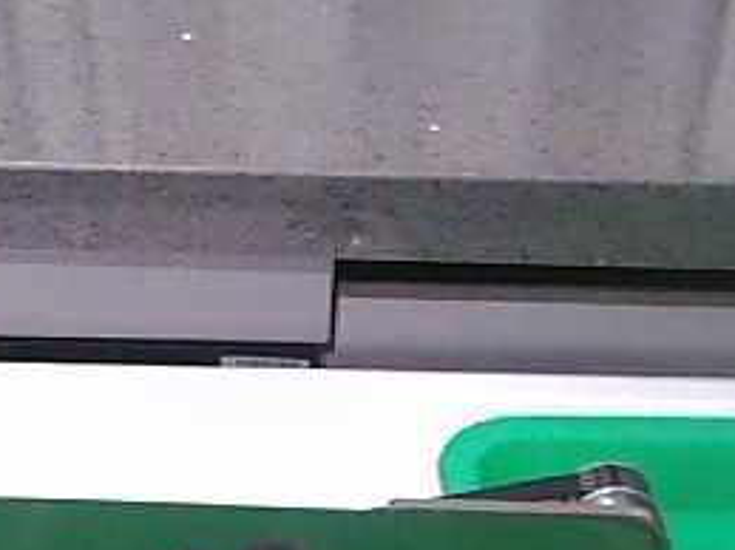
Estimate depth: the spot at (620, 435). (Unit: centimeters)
52.2 cm
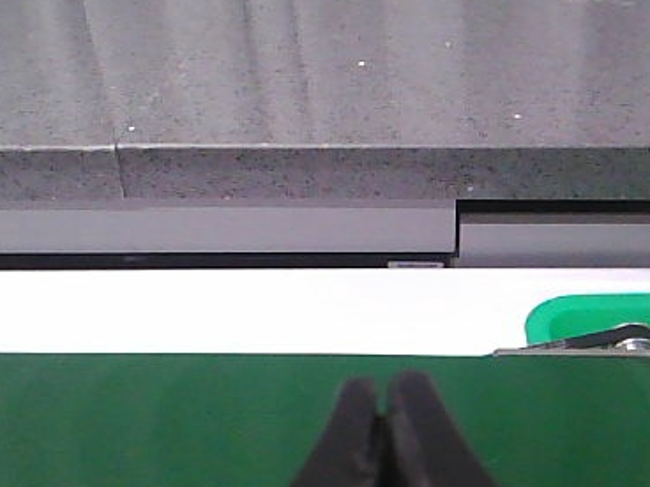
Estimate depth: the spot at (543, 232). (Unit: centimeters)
59.2 cm
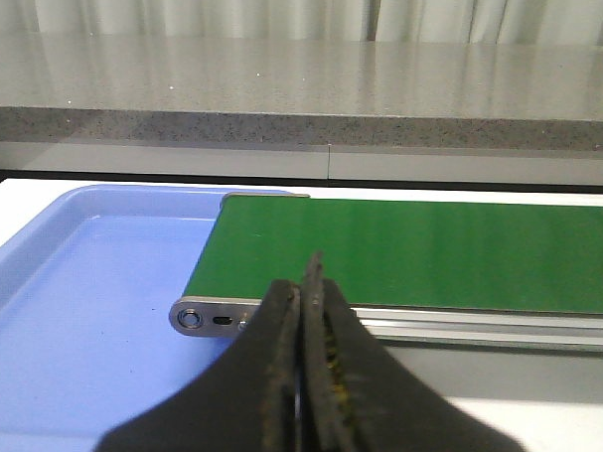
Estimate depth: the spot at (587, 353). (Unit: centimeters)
32.7 cm
